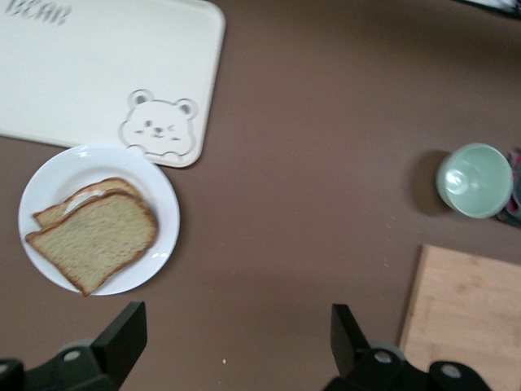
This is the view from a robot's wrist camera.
In which lateral direction, left or right, does the slice at x=94, y=241 sit relative to the gripper? Answer: Left!
Work out how far left or right the plate at x=49, y=183 is from the claw. [cm] Answer: Approximately 30.4 cm to the left.
How much does the wrist need to advance for the fingertips to be even with the plate at x=49, y=183, in cm? Answer: 31.2 cm ahead.
How far should I advance the hand so its fingertips are level with the slice at x=94, y=241, in cm? Answer: The slice at x=94, y=241: 27.8 cm.
